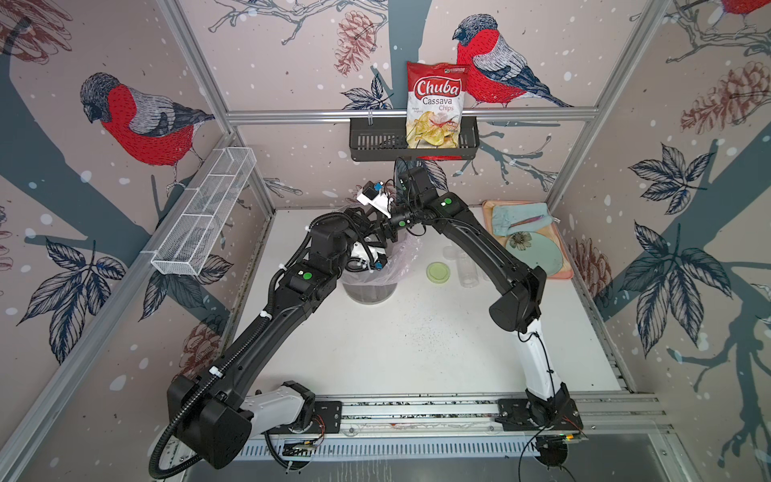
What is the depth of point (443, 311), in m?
0.94
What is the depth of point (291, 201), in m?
1.26
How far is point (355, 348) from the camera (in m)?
0.87
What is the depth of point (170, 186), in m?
0.76
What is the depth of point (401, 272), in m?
0.85
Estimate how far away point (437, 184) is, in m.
1.23
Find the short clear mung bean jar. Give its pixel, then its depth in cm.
(468, 269), 101.2 cm
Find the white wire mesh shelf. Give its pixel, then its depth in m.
(196, 227), 0.762 m
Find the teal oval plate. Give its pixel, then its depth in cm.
(536, 248), 108.6 cm
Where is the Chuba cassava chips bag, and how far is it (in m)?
(436, 93), 0.857 m
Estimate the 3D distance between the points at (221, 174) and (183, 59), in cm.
31.4
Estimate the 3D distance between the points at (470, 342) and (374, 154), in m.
0.66
